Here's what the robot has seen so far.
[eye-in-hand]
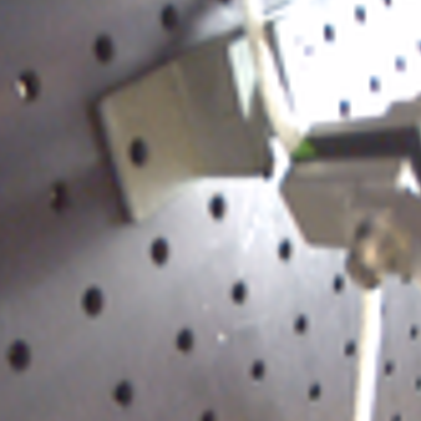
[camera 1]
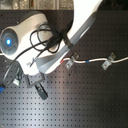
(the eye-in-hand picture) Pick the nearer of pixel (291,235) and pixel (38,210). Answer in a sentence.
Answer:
It's pixel (38,210).
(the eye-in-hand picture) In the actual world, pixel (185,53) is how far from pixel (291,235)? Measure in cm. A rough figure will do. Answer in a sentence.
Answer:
I'd say 7 cm.
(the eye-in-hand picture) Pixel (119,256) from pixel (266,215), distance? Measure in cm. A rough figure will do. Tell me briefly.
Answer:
6 cm
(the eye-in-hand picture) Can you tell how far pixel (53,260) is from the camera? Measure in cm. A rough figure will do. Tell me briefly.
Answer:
15 cm, roughly.
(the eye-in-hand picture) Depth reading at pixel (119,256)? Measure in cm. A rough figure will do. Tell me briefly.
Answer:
Somewhere near 16 cm.
